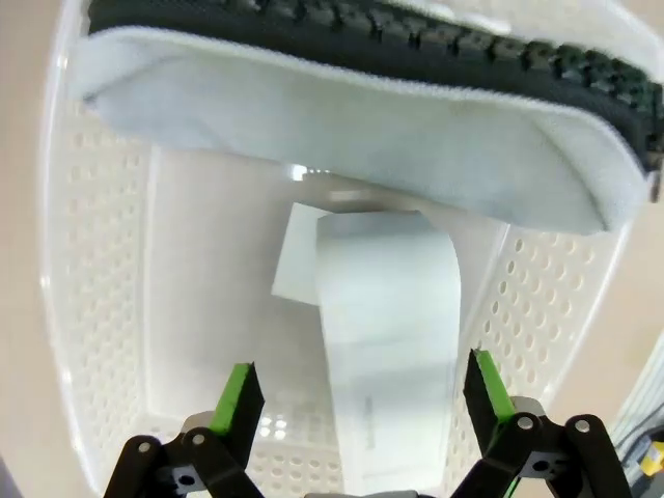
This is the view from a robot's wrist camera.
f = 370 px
(1) Quick one: depth of point [555, 101] in centimeters? Round it. Say it as you would aloud.
Solution: seven centimetres
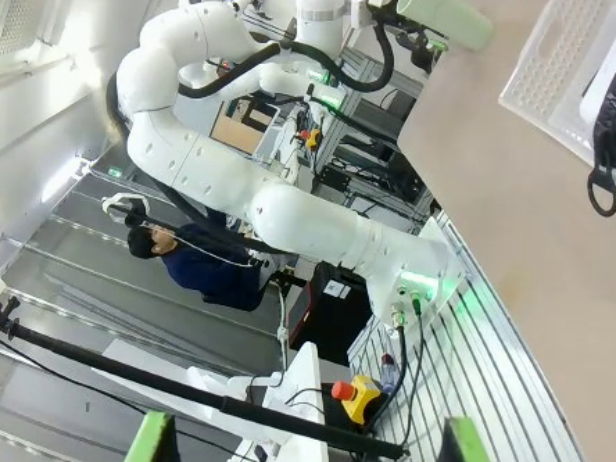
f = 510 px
(2) Quick one: depth of point [605, 322] in centimeters? Round it. Say it as you would aloud.
Solution: forty-three centimetres
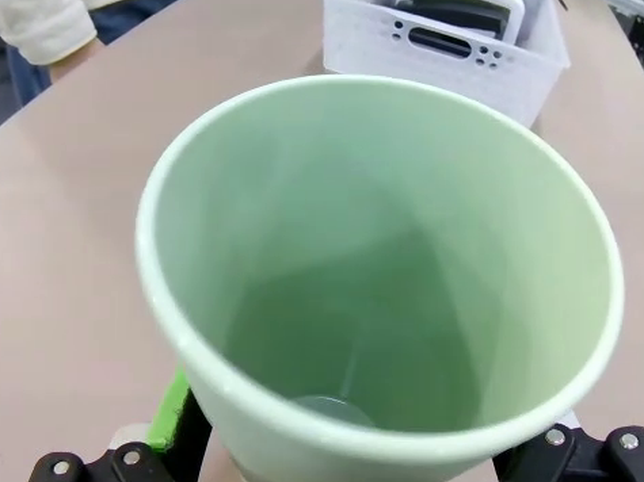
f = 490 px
(3) Quick one: depth of point [286, 276] in centimeters? Round it. Say it as you would aloud.
Solution: fourteen centimetres
